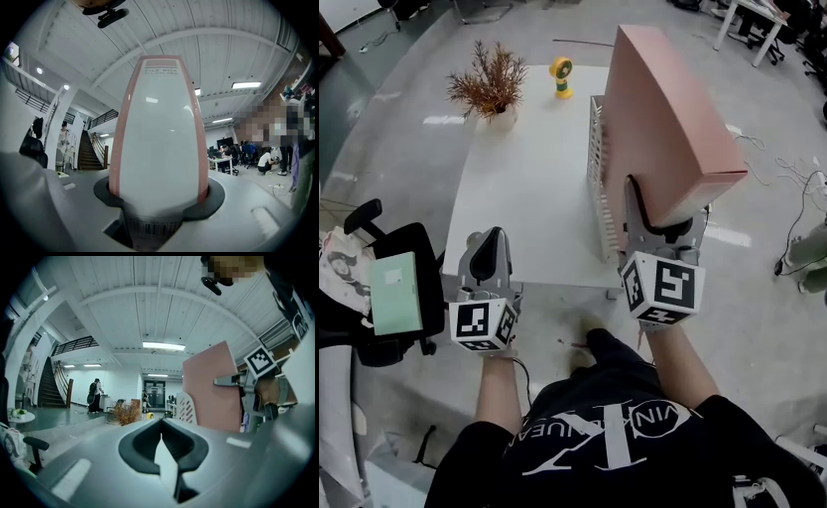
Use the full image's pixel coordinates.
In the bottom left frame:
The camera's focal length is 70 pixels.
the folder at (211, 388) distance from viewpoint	0.7 ft
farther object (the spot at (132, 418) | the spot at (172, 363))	The spot at (172, 363)
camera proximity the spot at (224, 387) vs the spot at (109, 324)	The spot at (224, 387)
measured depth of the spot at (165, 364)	12.6 ft
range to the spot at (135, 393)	11.3 ft
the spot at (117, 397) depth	10.9 ft
